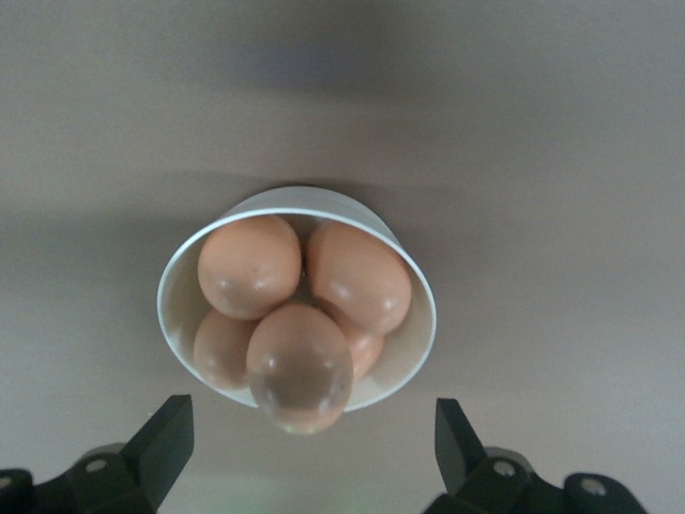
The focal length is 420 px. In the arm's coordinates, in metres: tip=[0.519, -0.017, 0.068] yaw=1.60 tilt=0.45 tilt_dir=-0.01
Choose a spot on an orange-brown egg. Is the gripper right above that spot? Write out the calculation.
Orange-brown egg: pixel (358, 275)
Going straight down, the gripper lands at: (317, 409)
Offset right in the picture ≈ 0.016 m
Offset up in the picture ≈ 0.045 m
Picture right, in the arm's axes = (cos(yaw), sin(yaw)) = (cos(1.60), sin(1.60)) = (-0.029, 1.000)
Picture up, in the arm's axes = (-sin(yaw), cos(yaw)) = (-1.000, -0.029)
Move = offset right × picture right + offset up × picture up = 0.016 × (-0.029, 1.000) + 0.045 × (-1.000, -0.029) = (-0.045, 0.015) m
New position = tip + move = (0.519, -0.017) + (-0.045, 0.015) = (0.474, -0.002) m
Length of the move = √((-0.045)² + 0.015²) = 0.047 m
Lined up (within 0.02 m)? 0.047 ≥ 0.02, so no
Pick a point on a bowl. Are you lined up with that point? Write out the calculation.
Bowl: pixel (305, 206)
Going straight down, the gripper lands at: (317, 409)
Offset right in the picture ≈ -0.003 m
Offset up in the picture ≈ 0.072 m
Picture right, in the arm's axes = (cos(yaw), sin(yaw)) = (cos(1.60), sin(1.60)) = (-0.029, 1.000)
Picture up, in the arm's axes = (-sin(yaw), cos(yaw)) = (-1.000, -0.029)
Move = offset right × picture right + offset up × picture up = -0.003 × (-0.029, 1.000) + 0.072 × (-1.000, -0.029) = (-0.072, -0.005) m
New position = tip + move = (0.519, -0.017) + (-0.072, -0.005) = (0.447, -0.022) m
Length of the move = √((-0.072)² + (-0.005)²) = 0.072 m
Lined up (within 0.02 m)? 0.072 ≥ 0.02, so no
